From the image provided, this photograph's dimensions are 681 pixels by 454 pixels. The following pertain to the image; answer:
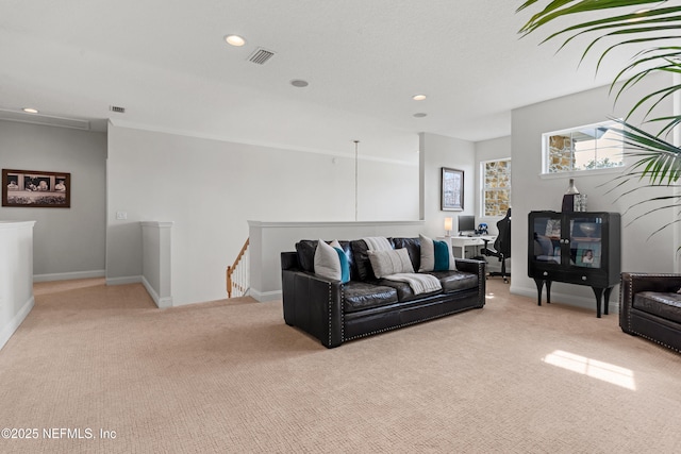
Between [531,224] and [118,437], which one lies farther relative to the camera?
[531,224]

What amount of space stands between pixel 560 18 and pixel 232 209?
17.8 ft

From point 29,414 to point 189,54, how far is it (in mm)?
2990

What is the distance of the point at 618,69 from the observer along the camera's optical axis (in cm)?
378

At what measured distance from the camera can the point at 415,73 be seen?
3854 millimetres

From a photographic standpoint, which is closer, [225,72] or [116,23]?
[116,23]

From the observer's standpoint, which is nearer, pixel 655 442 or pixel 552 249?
pixel 655 442

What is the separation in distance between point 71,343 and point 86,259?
3756mm

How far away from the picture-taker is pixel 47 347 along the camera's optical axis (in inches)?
122

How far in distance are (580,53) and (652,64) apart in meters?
1.15

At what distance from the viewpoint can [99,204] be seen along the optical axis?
6402 mm

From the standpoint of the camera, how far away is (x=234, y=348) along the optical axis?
10.2 ft

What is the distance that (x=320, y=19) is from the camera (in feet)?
9.46

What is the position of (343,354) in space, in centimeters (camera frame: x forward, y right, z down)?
(298, 2, 103)

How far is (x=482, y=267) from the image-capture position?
4277 millimetres

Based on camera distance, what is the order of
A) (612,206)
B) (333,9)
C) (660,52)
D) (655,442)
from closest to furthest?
(655,442), (333,9), (660,52), (612,206)

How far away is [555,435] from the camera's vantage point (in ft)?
6.43

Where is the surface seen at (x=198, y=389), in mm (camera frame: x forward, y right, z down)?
(2416, -929, 1064)

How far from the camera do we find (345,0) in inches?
104

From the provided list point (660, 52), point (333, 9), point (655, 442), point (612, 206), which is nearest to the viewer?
point (655, 442)

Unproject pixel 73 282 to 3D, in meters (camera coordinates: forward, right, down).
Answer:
(5.93, -4.27, 0.89)

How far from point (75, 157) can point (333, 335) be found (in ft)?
18.9

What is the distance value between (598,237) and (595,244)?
8 cm
